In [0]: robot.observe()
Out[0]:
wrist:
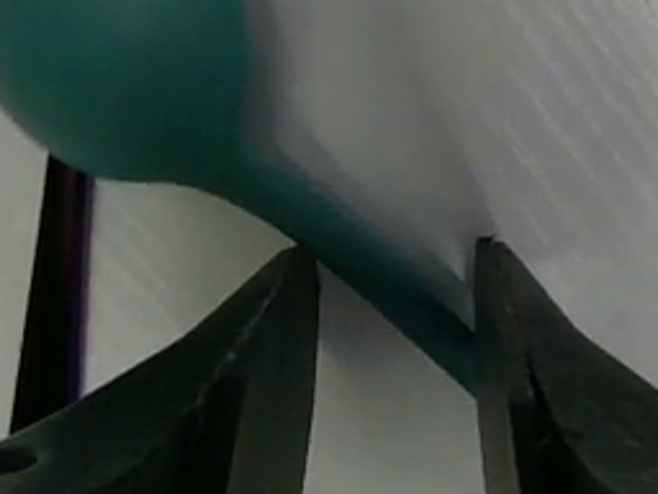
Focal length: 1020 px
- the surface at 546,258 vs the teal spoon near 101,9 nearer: The teal spoon near 101,9
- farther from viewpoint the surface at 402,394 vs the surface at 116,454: The surface at 402,394
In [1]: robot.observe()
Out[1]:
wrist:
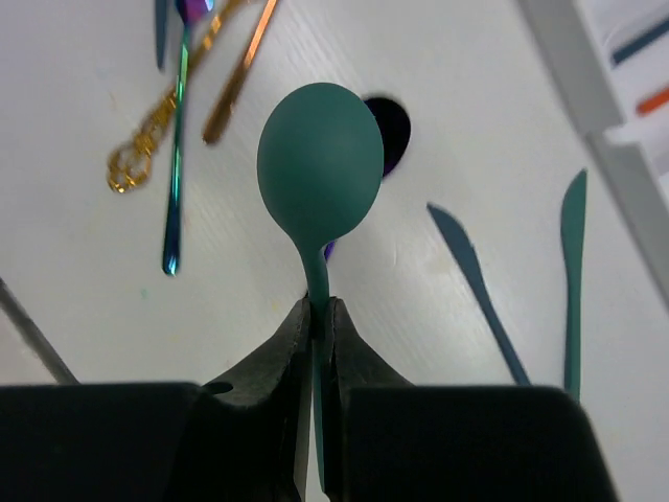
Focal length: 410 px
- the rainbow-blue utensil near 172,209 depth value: 249 millimetres
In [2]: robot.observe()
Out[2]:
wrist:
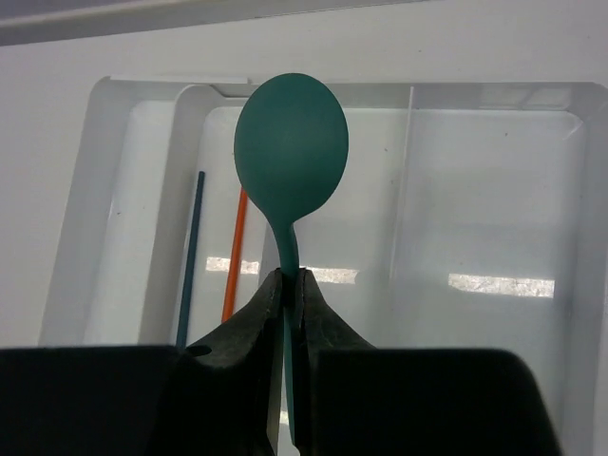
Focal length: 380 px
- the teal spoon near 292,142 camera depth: 116 millimetres
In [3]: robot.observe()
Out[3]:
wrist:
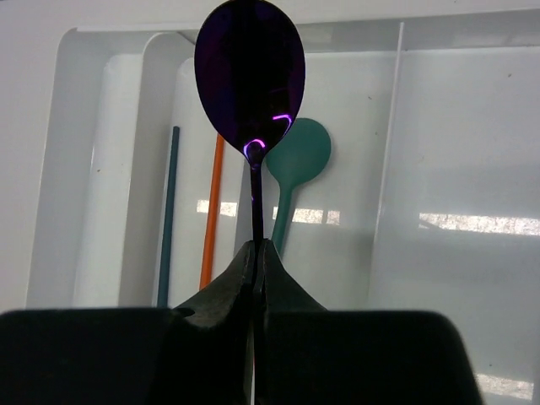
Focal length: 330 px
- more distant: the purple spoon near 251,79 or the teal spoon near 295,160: The teal spoon
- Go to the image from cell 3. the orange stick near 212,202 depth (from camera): 235 millimetres
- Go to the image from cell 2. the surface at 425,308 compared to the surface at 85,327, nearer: The surface at 425,308
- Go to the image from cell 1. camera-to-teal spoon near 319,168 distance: 114 millimetres
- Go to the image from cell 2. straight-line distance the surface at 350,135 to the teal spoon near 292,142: 150 millimetres
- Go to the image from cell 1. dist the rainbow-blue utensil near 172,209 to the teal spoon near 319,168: 165 millimetres
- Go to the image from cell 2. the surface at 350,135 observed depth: 257 millimetres
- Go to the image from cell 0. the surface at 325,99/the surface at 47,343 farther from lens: The surface at 47,343
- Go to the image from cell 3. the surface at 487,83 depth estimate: 185 millimetres
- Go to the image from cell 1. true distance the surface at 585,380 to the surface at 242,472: 283 millimetres
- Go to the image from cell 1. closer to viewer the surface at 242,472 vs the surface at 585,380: The surface at 242,472
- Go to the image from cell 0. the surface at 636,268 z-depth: 148 millimetres
